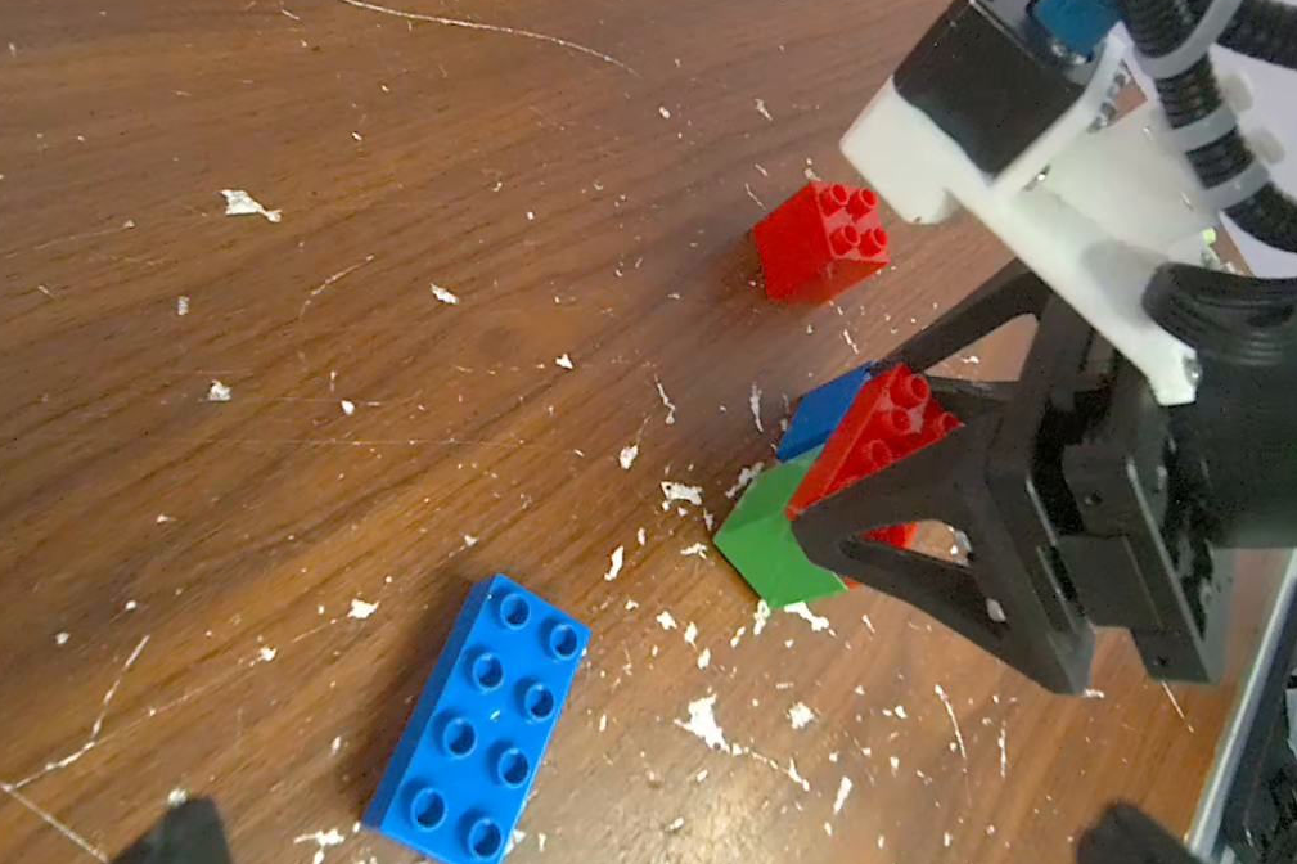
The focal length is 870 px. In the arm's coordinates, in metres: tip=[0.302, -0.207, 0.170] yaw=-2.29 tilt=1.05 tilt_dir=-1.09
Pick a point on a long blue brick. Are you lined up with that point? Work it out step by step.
Long blue brick: pixel (451, 796)
Where the gripper would land, going straight down: (318, 802)
Error right in the picture ~ 0.027 m
Error up in the picture ~ 0.001 m
Picture right, in the arm's axes = (cos(yaw), sin(yaw)) = (cos(-2.29), sin(-2.29)) = (-0.659, -0.752)
Picture up, in the arm's axes = (-sin(yaw), cos(yaw)) = (0.752, -0.659)
Move = error right * picture right + error up * picture up = 0.027 * (-0.659, -0.752) + 0.001 * (0.752, -0.659) = (-0.017, -0.021) m
New position = tip + move = (0.302, -0.207) + (-0.017, -0.021) = (0.285, -0.228) m
Distance to move = sqrt((-0.017)**2 + (-0.021)**2) = 0.027 m
Lined up (within 0.02 m)? 0.027 >= 0.02, so no
